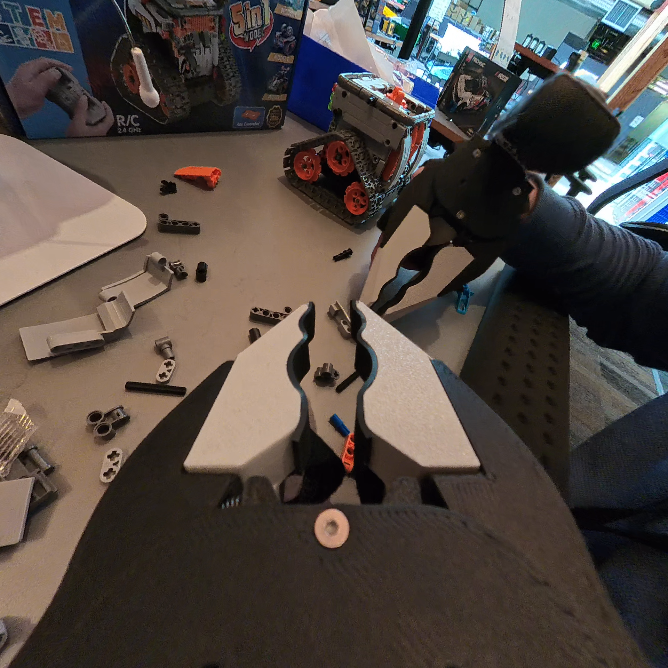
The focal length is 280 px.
depth at the black pin near 347,381	20.9 centimeters.
depth of the printed box near 144,72	15.9 centimeters.
nearer item, pixel 160,74 vs the small dark connector near 325,374	The small dark connector near 325,374.
pixel 49,617 vs pixel 615,294 closest	Pixel 49,617.
distant one of pixel 112,161, pixel 438,230	Pixel 112,161.
